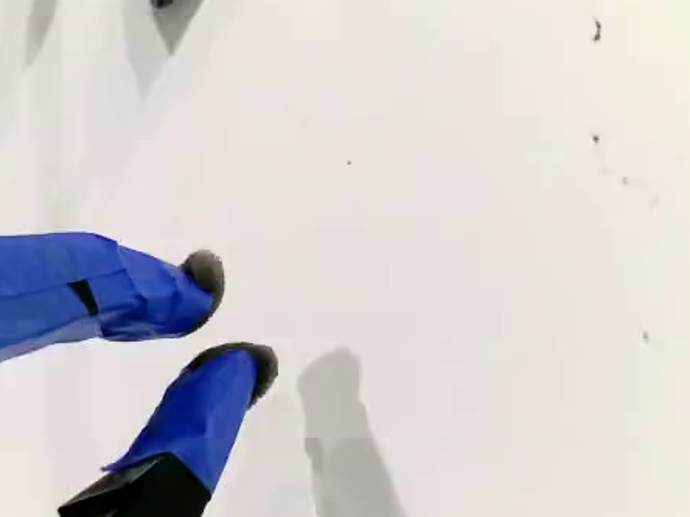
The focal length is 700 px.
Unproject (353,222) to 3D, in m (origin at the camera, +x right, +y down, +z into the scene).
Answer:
(0.002, -0.008, 0.153)

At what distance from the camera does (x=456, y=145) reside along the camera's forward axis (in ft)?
0.45

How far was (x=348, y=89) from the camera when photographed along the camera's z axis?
0.539 feet

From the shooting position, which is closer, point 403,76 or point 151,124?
point 403,76

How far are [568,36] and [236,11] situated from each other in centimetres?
12.1

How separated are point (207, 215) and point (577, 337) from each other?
4.79 inches

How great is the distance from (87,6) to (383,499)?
10.92 inches

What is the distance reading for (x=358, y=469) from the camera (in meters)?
0.14

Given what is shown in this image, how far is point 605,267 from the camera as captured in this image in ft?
0.36

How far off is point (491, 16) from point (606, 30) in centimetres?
2.5

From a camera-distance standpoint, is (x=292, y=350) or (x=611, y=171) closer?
(x=611, y=171)

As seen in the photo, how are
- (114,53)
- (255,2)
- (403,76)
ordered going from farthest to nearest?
(114,53) > (255,2) > (403,76)

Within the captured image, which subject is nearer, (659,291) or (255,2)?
(659,291)

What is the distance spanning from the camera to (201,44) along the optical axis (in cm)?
23.0

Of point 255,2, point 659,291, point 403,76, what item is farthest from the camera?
point 255,2

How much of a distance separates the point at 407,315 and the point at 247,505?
0.208ft

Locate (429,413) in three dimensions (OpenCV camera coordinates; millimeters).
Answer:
(15, 28, 127)

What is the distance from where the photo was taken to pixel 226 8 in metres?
0.22

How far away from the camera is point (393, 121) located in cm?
15.1

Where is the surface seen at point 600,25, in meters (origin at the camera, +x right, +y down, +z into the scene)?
(0.041, -0.038, 0.119)

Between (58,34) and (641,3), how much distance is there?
30.4 cm

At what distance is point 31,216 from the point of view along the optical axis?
1.044ft

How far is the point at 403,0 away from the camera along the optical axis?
15.7 centimetres
